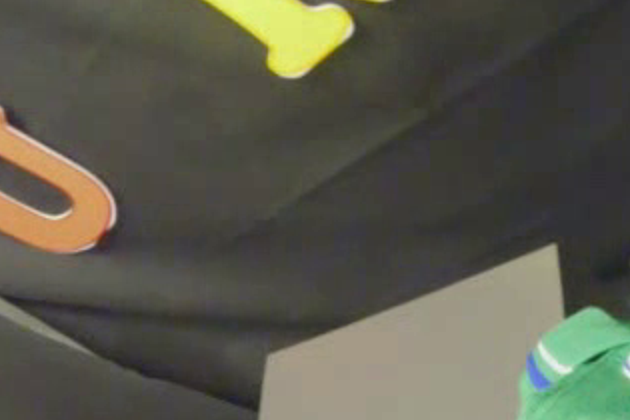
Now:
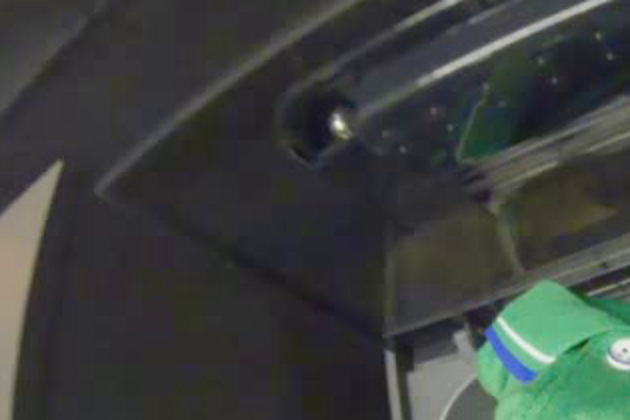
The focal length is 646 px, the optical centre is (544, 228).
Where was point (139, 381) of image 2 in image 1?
hidden
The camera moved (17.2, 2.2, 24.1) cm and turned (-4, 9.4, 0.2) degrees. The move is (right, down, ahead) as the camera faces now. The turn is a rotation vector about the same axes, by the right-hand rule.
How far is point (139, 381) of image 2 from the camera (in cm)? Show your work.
In image 1: hidden, so can't triangulate
Estimated depth ≈ 26.8 cm
